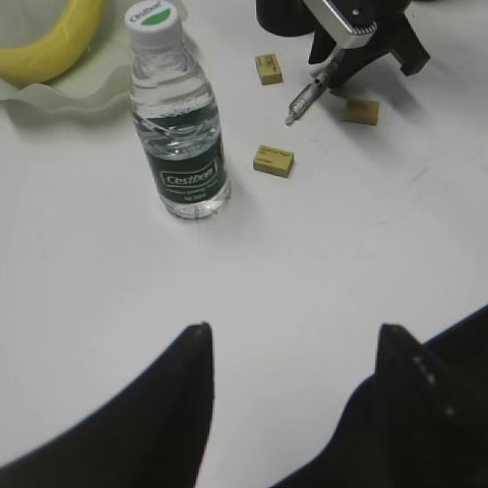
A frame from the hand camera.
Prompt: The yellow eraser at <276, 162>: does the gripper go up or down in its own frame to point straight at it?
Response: down

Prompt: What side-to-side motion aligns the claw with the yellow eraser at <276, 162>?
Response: 10 mm to the left

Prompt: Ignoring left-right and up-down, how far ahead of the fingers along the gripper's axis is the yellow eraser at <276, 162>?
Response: roughly 327 mm

